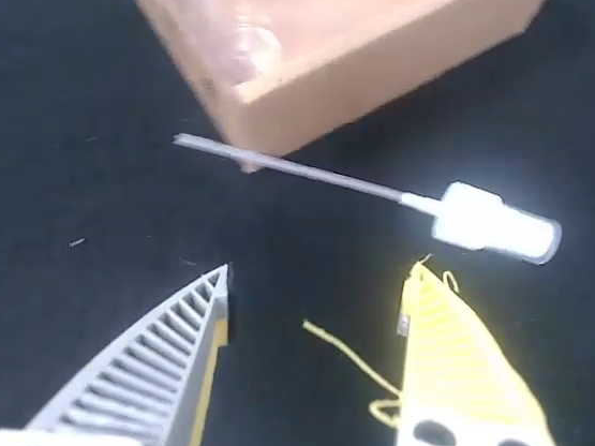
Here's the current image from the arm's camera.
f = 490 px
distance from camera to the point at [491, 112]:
23.3 centimeters
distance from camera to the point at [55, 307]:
19.4 centimeters
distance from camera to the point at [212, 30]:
24.6 centimeters
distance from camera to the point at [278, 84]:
16.7 centimeters
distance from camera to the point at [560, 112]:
23.5 centimeters
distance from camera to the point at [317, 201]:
21.3 centimeters
